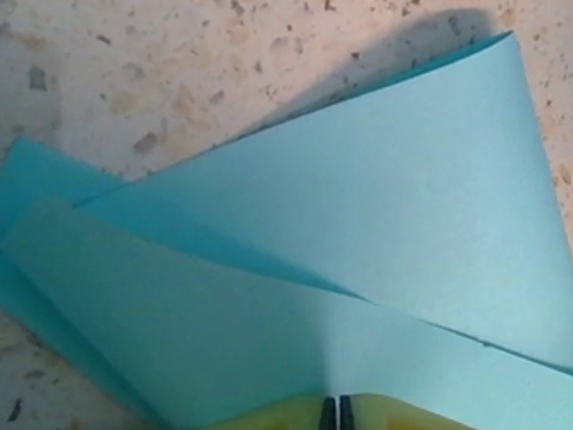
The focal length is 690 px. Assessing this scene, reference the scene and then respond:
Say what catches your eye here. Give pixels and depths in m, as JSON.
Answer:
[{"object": "half-folded paper plane", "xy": [362, 228], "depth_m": 0.096}]

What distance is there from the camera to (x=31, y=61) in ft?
0.247

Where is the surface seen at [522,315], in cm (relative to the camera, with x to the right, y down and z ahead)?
(3.8, 1.6, 11.0)

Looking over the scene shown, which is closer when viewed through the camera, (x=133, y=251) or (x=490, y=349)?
(x=133, y=251)

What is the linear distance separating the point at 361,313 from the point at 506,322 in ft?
0.090

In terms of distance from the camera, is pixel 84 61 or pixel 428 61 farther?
pixel 428 61

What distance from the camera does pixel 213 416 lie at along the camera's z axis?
0.291ft

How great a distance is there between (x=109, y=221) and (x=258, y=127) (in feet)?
0.071

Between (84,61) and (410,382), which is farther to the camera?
(410,382)

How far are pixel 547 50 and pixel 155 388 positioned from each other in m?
0.079

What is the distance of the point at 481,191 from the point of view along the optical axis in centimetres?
10.3

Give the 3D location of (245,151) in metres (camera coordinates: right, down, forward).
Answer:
(-0.005, -0.008, 0.087)

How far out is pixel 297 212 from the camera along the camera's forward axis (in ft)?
0.300

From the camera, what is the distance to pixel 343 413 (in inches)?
3.50

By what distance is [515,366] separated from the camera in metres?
0.111

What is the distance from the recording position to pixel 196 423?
0.288 ft

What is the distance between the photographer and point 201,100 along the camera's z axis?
0.084 metres
